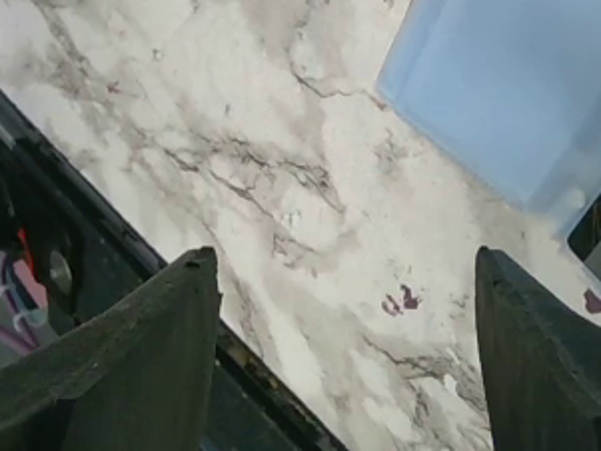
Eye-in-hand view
In this photo, of the spot at pixel x=156, y=326 and the spot at pixel x=350, y=428, the more distant one is the spot at pixel x=350, y=428.
By my estimate, the spot at pixel x=132, y=382 is 9.8 cm from the camera.
By my estimate, the spot at pixel x=46, y=412 is 7.9 cm from the camera.
